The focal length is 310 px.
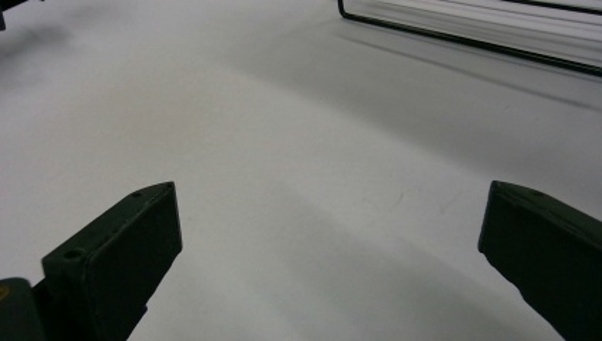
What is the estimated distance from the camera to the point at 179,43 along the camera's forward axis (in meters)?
0.28

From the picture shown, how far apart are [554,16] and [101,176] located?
31.3 cm

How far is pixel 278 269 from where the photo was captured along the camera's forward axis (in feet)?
0.45

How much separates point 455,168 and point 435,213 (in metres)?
0.03

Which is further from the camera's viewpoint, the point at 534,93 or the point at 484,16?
the point at 484,16

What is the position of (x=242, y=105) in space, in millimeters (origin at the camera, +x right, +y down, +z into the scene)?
(-40, -44, 210)

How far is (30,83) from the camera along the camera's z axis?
0.29m

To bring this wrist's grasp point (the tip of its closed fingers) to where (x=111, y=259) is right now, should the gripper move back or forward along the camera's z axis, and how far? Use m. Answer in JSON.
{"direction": "back", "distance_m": 0.052}

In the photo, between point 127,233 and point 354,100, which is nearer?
point 127,233

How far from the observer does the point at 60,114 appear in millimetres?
250

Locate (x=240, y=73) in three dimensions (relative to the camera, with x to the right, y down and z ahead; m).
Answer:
(-0.045, -0.074, 0.234)

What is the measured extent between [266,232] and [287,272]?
0.02 metres

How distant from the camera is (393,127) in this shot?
6.77 inches

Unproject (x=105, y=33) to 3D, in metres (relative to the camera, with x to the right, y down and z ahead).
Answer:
(-0.211, -0.148, 0.332)

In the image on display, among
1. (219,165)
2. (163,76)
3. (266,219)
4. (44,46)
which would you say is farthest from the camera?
(44,46)

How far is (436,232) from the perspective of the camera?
13.2cm

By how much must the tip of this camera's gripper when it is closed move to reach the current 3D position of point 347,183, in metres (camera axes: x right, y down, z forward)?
(0.015, 0.000, 0.043)

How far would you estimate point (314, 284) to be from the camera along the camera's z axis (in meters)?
0.13

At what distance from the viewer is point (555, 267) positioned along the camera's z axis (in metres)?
0.07

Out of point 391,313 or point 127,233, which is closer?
point 127,233

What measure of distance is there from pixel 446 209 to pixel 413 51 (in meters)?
0.12

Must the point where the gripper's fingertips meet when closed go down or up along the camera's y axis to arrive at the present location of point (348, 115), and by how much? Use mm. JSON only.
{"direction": "up", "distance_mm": 39}

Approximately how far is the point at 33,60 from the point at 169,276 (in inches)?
13.13

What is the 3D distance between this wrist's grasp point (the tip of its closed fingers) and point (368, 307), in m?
0.05

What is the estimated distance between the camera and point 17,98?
280 mm

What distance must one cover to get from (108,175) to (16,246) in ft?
0.20

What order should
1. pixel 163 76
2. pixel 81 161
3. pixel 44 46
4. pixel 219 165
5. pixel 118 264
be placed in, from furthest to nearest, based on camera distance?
1. pixel 44 46
2. pixel 163 76
3. pixel 81 161
4. pixel 219 165
5. pixel 118 264
